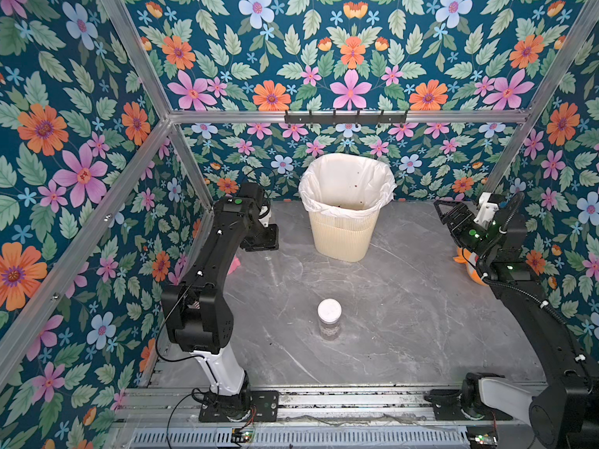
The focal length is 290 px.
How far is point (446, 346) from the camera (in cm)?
85.3
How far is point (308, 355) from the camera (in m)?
0.841
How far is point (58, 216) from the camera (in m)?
0.596
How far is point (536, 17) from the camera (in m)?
0.751
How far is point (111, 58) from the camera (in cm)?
73.7
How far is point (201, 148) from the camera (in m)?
1.054
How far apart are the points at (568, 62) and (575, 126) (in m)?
0.188
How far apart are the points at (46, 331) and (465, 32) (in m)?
1.204
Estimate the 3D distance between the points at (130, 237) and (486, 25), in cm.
112.9
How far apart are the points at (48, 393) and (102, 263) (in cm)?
28.0
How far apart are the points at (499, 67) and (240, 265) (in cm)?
103.6
